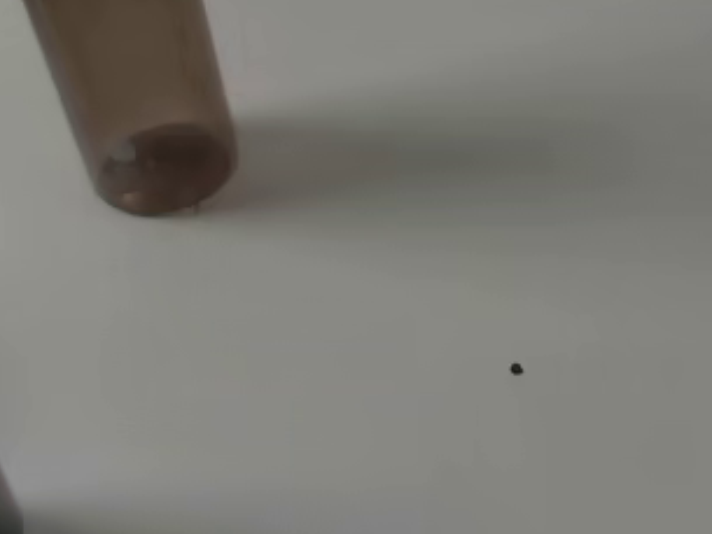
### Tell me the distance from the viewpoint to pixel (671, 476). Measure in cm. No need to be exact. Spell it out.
Forty-three centimetres

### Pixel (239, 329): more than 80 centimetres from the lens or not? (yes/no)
No

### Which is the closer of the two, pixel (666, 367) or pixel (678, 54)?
Pixel (666, 367)

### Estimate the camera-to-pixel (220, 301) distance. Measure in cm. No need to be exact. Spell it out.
Fifty-one centimetres

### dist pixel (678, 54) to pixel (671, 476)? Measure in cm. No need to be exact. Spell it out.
Twenty-three centimetres

